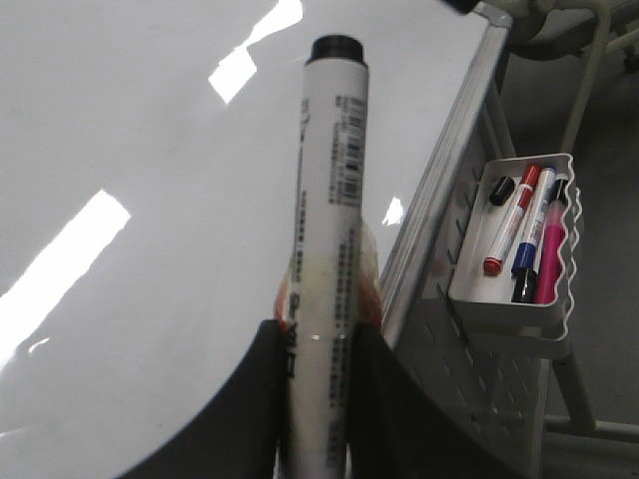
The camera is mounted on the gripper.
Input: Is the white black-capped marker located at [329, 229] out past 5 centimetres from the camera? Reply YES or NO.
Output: YES
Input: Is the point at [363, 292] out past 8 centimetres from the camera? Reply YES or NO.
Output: YES
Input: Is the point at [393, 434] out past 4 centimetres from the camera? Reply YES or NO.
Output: YES
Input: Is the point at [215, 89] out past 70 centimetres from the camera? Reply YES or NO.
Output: NO
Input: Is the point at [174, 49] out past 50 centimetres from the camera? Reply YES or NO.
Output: NO
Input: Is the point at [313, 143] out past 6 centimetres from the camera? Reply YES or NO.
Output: YES
